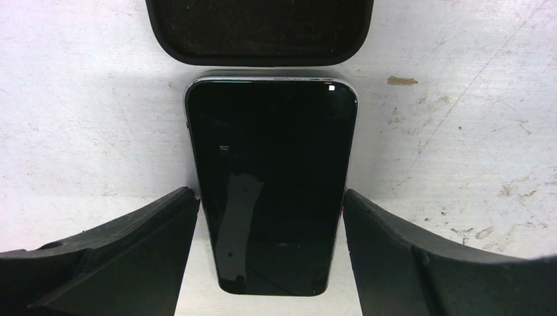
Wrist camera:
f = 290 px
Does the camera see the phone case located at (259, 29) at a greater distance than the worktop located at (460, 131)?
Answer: no
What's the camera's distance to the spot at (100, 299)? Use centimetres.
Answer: about 7.1 cm
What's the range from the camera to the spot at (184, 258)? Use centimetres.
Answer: about 13.1 cm
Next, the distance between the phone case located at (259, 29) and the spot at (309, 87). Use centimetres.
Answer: about 2.8 cm
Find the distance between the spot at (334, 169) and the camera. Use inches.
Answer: about 5.2 in
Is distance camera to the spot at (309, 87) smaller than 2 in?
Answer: no
